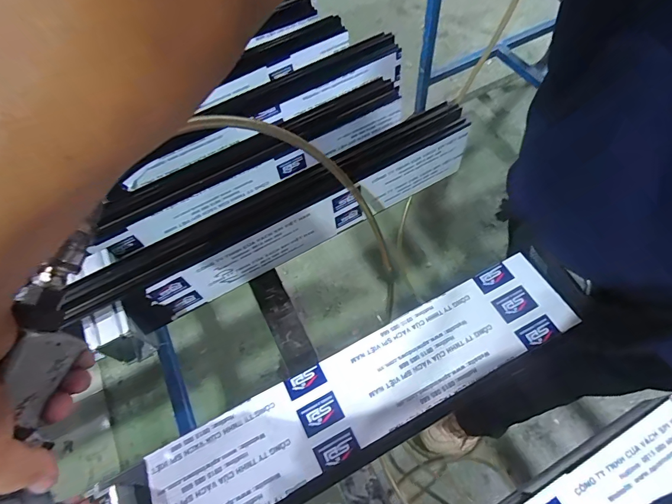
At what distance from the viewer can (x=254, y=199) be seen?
1.586 feet

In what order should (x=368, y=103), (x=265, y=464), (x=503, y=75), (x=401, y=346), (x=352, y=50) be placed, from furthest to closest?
(x=503, y=75) → (x=352, y=50) → (x=368, y=103) → (x=401, y=346) → (x=265, y=464)

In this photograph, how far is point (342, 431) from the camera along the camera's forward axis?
15.54 inches

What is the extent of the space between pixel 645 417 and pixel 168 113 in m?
0.486

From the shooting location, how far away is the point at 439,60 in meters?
2.029

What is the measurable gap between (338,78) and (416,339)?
407 mm

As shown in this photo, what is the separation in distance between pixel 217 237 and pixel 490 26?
95.41 inches

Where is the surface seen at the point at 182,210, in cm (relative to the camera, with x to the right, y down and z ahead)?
(-20.2, -5.4, 51.1)

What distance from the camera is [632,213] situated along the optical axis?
275 mm

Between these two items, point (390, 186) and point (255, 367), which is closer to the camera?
point (390, 186)

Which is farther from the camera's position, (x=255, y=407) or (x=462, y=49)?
(x=462, y=49)

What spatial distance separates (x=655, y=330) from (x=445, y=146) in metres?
0.320

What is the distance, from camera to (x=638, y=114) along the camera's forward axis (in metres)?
0.217

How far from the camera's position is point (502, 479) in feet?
3.575

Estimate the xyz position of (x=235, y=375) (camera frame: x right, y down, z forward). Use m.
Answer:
(-0.347, 0.424, 1.337)

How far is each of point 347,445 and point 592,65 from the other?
1.219ft

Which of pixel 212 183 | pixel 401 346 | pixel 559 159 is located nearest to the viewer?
pixel 559 159

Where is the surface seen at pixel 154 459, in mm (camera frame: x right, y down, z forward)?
(-185, 212, 397)

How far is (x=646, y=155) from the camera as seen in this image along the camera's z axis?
0.227 meters

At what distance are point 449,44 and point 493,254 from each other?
1.244 metres

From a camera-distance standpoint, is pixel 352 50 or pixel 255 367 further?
pixel 255 367

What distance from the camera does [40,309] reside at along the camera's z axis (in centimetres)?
23.9

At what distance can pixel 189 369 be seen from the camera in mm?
1359
